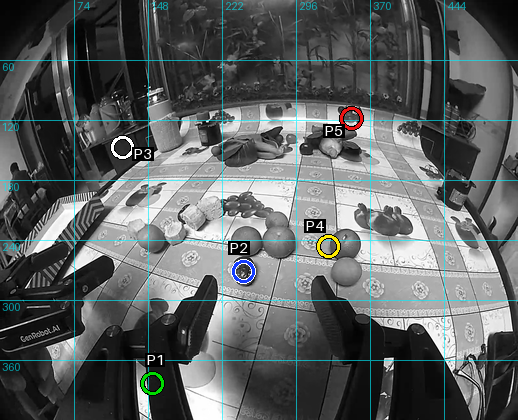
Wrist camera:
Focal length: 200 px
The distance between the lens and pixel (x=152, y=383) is 4.1 centimeters.
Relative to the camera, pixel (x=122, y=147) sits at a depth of 122.8 centimeters.
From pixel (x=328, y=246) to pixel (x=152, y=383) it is 20.2 centimeters.
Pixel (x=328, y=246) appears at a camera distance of 20.9 centimeters.
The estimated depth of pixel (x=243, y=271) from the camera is 17.6 centimeters.
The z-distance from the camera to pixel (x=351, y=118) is 45.1 centimeters.
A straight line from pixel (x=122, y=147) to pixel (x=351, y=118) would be 161.5 centimeters long.
